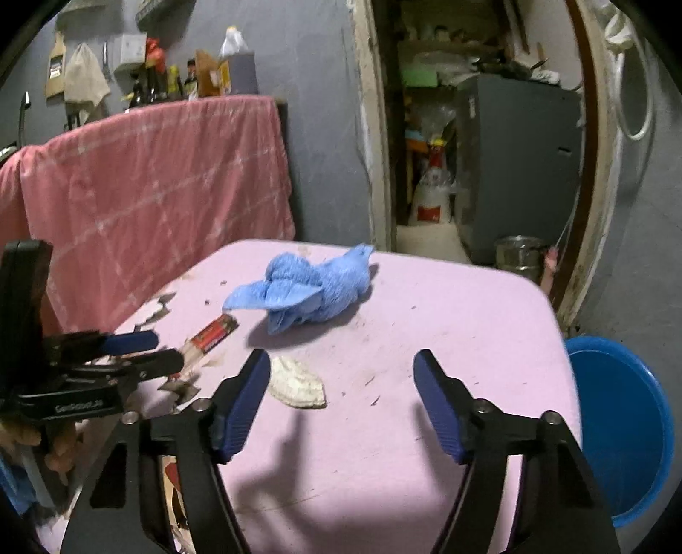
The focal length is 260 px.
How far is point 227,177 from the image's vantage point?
437mm

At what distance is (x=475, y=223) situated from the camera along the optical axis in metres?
0.99

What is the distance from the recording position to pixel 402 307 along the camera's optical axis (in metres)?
0.23

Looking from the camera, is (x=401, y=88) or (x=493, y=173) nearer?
(x=493, y=173)

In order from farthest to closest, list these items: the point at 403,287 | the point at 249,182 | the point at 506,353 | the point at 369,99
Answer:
the point at 369,99, the point at 249,182, the point at 403,287, the point at 506,353

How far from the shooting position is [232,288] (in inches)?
11.27

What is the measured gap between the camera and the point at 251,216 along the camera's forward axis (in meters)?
0.53

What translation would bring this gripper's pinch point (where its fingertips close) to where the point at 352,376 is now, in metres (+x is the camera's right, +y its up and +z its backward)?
(0.009, -0.029, -0.048)

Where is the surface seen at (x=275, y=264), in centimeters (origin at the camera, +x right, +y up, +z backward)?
(-5.0, 1.5, -20.3)

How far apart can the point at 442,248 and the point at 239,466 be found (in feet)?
4.41

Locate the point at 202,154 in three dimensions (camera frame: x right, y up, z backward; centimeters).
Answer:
(-23.5, 22.4, -37.0)

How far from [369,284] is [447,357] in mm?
116

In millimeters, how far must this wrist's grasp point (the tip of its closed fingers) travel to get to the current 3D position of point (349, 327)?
91

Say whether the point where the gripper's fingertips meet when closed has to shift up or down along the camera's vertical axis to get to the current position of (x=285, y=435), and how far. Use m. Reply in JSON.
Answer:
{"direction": "down", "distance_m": 0.058}

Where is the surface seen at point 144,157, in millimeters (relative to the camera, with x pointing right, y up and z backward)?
(-276, 181, -264)

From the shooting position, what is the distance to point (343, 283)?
21.5 cm

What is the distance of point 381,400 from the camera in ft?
0.52

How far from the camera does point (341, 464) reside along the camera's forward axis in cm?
12.3

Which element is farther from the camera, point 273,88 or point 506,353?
point 273,88

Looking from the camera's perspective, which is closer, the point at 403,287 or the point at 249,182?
the point at 403,287

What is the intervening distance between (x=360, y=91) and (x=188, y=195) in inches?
19.38

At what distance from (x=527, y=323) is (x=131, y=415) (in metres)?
0.35

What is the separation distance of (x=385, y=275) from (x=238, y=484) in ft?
0.78

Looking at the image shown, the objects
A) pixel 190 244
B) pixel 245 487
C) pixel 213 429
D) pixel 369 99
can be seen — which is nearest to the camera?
pixel 213 429

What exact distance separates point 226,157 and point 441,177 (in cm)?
134.9

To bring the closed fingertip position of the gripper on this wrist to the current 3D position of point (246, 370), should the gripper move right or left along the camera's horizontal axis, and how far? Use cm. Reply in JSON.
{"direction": "left", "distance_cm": 3.6}

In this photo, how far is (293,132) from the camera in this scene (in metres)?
0.64
